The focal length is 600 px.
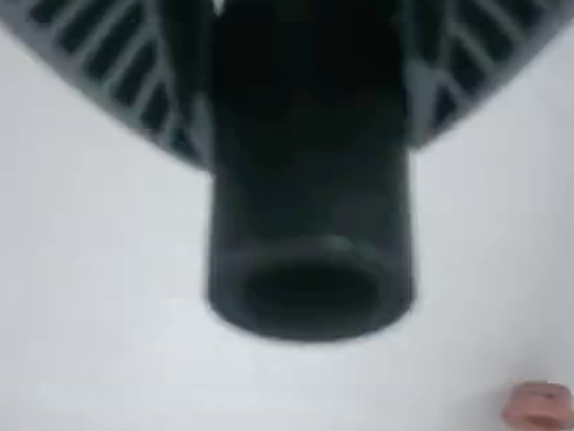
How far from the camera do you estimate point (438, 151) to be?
31.5 centimetres

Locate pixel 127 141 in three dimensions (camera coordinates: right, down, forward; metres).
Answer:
(-0.095, -0.044, 0.357)

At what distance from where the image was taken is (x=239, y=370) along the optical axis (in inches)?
12.64

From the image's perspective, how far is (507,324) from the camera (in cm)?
29.5

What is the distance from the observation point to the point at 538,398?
0.273m

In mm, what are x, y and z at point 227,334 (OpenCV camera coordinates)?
(-33, 66, 326)

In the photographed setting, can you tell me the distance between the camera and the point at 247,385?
0.319m

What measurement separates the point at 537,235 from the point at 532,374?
0.068 meters

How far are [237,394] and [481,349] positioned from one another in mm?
129

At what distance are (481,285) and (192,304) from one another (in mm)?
154

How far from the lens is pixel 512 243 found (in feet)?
0.987

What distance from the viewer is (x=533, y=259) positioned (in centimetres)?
29.8

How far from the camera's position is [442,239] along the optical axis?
30.8 cm
